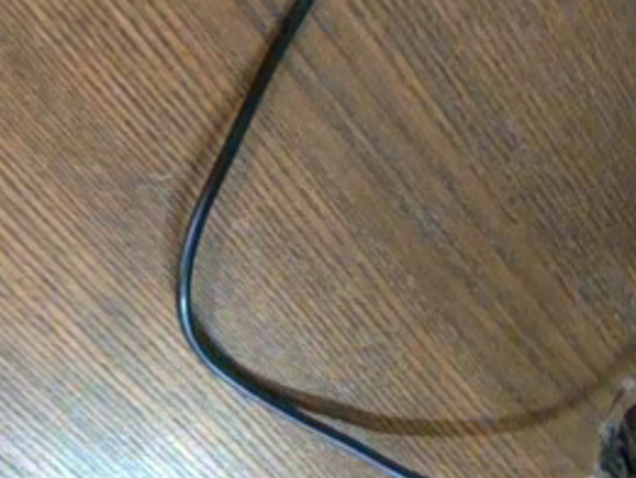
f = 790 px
Depth estimate for the point at column 437, row 213, please. Use a full sentence.
From where the picture was taken, the point at column 437, row 213 is about 199 mm away.
I need the actual distance from the point at column 537, row 335 to the point at column 237, row 176, not the on-screen one. Use a full sentence.
The Euclidean distance from the point at column 537, row 335 to the point at column 237, row 176 measures 96 mm.
How far apart, point to point, are the point at column 71, row 354 and the point at column 183, row 374? Use a full sentence.
The distance of the point at column 71, row 354 from the point at column 183, row 374 is about 27 mm.
Quick one: depth of the point at column 71, row 354? Use a full sentence.
Looking through the camera, the point at column 71, row 354 is about 181 mm away.
Could you tell me how far apart the point at column 264, row 1 and the point at column 137, row 262 really are? Use a full sentence.
The point at column 264, row 1 and the point at column 137, row 262 are 65 mm apart.
I'd like the distance from the camera to the point at column 183, row 374. Use a full sentence.
From where the picture was taken, the point at column 183, row 374 is about 192 mm away.
Going by depth from the camera, is the point at column 237, row 176 the nearer one relative to the point at column 537, row 335?
yes
i need the depth for the point at column 264, row 1
Use a full sentence.
Seen from the camera, the point at column 264, row 1 lies at a depth of 168 mm.
